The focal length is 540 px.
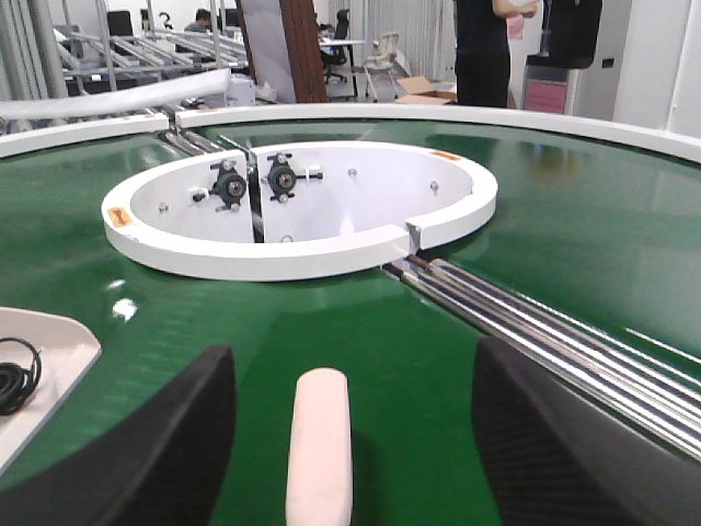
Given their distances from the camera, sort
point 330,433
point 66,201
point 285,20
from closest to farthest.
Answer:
1. point 330,433
2. point 66,201
3. point 285,20

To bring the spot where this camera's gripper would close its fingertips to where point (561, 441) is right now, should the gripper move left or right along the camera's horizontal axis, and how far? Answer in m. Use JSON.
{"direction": "right", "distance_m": 0.030}

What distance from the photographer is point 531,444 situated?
8.8 centimetres

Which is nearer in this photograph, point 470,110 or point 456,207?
point 456,207

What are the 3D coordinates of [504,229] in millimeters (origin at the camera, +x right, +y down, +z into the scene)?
(235, -22, 827)

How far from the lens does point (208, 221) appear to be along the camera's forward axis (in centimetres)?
107.9

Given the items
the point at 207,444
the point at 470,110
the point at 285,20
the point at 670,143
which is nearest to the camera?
the point at 207,444

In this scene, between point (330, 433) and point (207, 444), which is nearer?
point (207, 444)

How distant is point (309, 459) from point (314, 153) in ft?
3.019

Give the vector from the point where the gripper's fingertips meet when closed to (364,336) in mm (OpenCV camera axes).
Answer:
(14, 65, 434)

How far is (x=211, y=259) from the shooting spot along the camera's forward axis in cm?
65.4

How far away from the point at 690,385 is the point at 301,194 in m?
0.863

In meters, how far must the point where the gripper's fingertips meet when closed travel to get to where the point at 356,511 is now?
0.284

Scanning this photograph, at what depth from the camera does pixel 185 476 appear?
0.089 metres

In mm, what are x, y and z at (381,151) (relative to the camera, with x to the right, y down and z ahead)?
(67, -199, 1163)

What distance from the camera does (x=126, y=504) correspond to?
0.214 ft

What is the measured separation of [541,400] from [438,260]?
2.100ft

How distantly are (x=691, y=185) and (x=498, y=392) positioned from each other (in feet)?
3.585

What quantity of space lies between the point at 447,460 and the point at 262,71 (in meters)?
2.225

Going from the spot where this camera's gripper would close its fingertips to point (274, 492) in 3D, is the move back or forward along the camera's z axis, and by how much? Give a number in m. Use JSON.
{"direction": "forward", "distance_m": 0.256}

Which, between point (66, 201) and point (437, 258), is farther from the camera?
point (66, 201)

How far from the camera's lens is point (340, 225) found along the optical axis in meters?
1.213

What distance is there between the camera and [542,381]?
0.309 feet

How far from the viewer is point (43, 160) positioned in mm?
1254

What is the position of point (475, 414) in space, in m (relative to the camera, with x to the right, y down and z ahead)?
(0.029, 0.040, 0.126)

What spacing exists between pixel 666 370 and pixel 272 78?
6.878ft

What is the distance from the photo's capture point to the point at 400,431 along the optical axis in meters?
0.430
